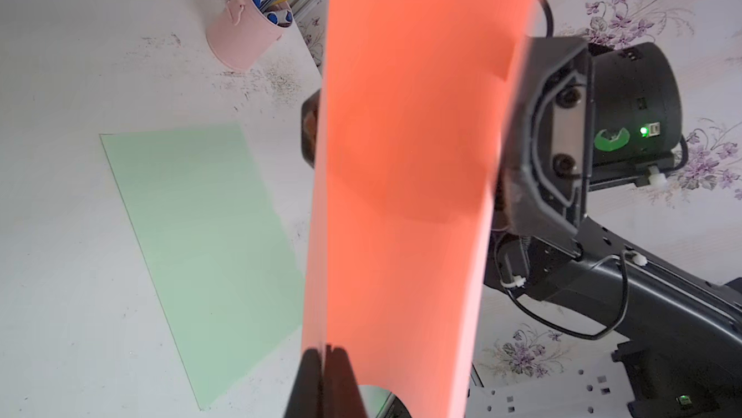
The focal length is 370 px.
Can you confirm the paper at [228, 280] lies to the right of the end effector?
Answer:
No.
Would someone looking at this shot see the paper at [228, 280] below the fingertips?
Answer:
No.
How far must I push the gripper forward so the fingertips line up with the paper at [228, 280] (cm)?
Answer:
28.6
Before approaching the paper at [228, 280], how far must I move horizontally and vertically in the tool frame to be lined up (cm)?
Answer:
12.3 left, 25.2 down
